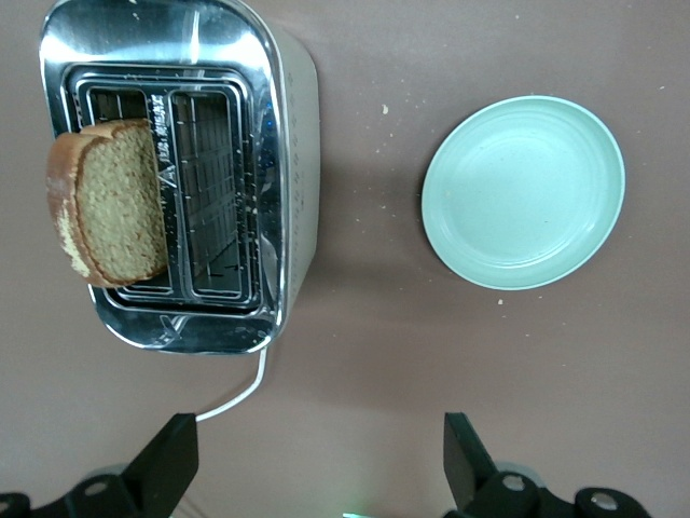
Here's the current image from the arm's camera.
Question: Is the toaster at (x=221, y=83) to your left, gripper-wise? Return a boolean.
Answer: True

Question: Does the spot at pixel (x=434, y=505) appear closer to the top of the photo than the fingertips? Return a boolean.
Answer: False

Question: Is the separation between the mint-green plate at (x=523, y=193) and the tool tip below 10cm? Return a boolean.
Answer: False

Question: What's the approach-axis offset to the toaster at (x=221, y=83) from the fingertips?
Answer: Approximately 10.0cm

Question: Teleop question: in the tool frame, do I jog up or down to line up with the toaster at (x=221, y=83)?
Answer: Up

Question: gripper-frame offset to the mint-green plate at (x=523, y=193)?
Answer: 19.4cm right, then 11.1cm up, then 28.4cm forward

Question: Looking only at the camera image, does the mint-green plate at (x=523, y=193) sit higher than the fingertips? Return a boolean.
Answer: True

